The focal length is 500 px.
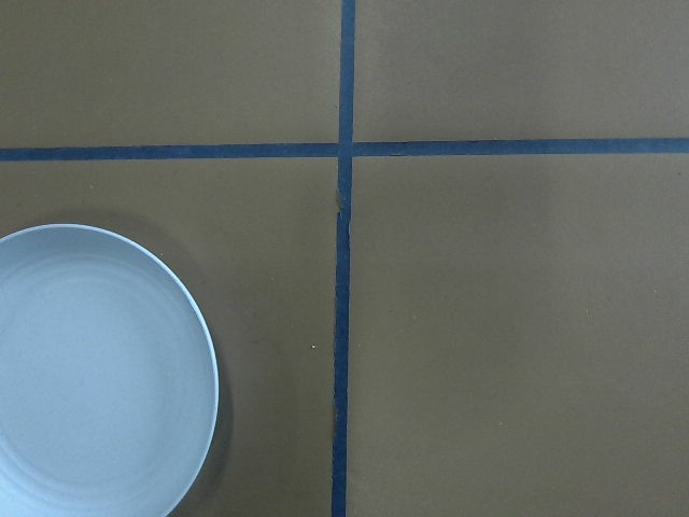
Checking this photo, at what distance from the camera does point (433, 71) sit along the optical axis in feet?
1.165

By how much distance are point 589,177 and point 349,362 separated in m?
0.210

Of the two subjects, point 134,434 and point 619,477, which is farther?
point 134,434

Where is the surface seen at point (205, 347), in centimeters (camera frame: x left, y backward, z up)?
(9.8, -34.6, -6.3)

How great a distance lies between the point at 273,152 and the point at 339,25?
10.4 centimetres

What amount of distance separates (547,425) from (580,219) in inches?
5.64

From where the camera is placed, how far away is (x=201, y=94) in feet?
1.220

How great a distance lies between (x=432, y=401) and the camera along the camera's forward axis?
347 millimetres

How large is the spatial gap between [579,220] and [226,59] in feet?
0.915

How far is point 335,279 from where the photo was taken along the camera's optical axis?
357mm

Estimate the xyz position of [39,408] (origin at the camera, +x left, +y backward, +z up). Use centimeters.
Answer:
(23.0, -37.2, -11.4)

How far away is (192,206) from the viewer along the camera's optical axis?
1.214 feet

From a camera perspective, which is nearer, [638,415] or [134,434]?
[638,415]

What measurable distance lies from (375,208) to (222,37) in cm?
17.3

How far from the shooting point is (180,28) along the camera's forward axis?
375 mm

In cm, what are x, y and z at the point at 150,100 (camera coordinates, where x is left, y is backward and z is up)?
(14.8, -37.6, 11.8)

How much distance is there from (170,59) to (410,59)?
18.0 cm

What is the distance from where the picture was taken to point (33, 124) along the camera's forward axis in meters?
0.385

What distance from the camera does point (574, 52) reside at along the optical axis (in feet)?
1.134

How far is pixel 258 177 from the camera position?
36.5cm
